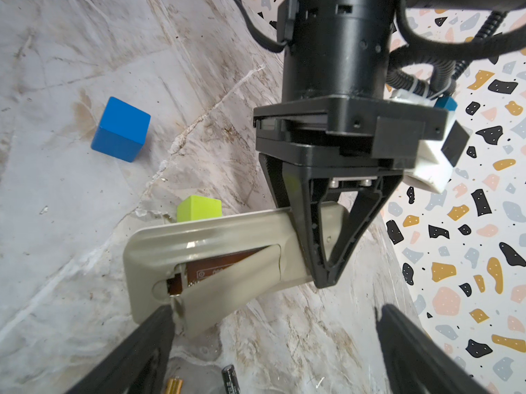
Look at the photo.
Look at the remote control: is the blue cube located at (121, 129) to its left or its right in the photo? left
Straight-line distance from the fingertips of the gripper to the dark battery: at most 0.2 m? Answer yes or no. yes
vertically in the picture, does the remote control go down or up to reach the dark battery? down
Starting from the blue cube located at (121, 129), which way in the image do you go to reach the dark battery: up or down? down
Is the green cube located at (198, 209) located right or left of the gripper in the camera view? left
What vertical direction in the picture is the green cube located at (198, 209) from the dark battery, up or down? up
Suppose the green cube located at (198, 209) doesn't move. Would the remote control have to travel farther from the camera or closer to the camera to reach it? farther
